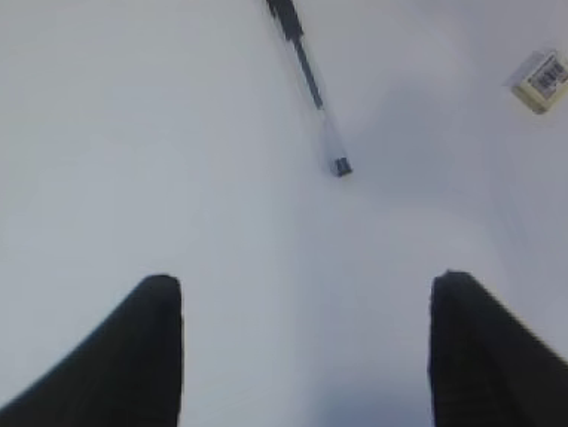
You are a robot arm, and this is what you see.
Tell me the distance from the camera to the small eraser at (x=547, y=82).
[a] 0.21 m
[b] 0.42 m
[c] 0.29 m
[d] 0.14 m
Answer: [b] 0.42 m
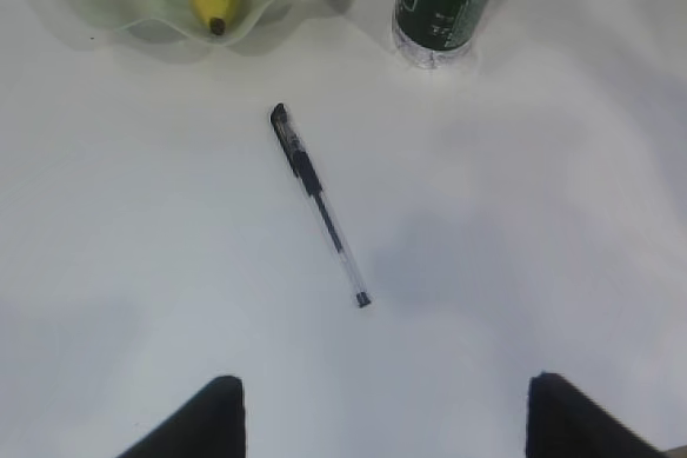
Tell me the distance from the camera to the bottle at (x=432, y=30).
[a] 0.38 m
[b] 0.15 m
[c] 0.10 m
[d] 0.24 m
Answer: [a] 0.38 m
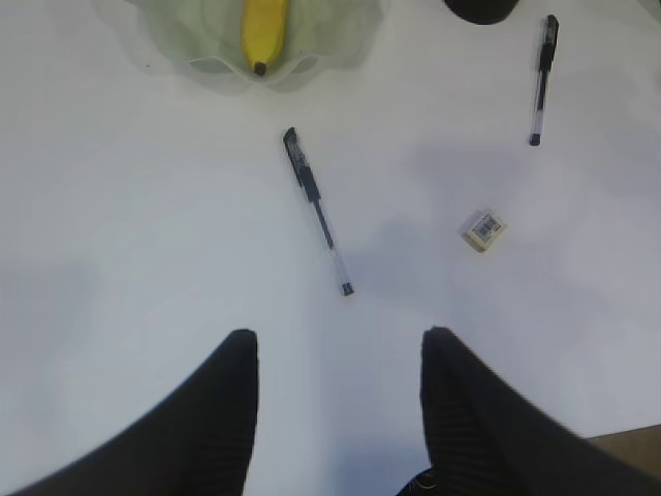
Tell me the distance from the camera to the small eraser at (x=488, y=227).
[a] 0.43 m
[b] 0.60 m
[c] 0.85 m
[d] 0.31 m
Answer: [a] 0.43 m
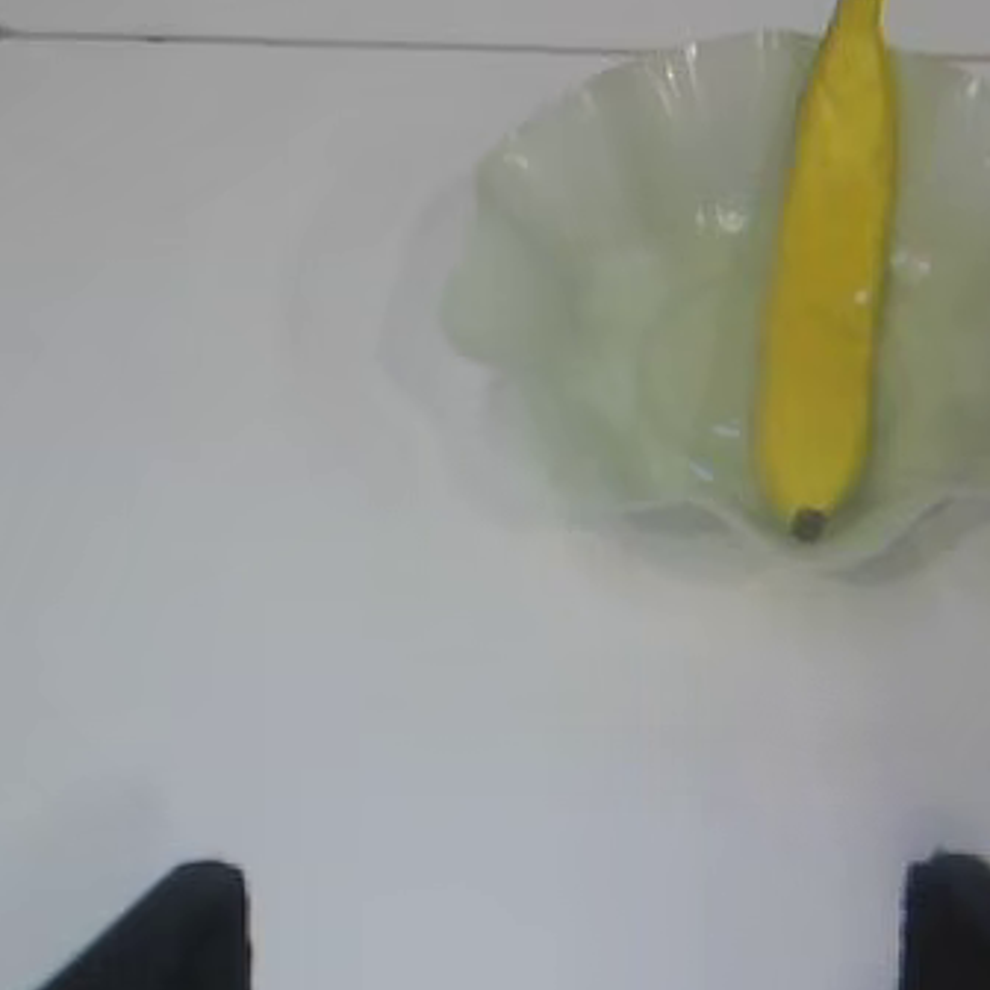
Tell me the distance from the camera to the yellow banana at (x=838, y=198).
[a] 0.71 m
[b] 0.48 m
Answer: [b] 0.48 m
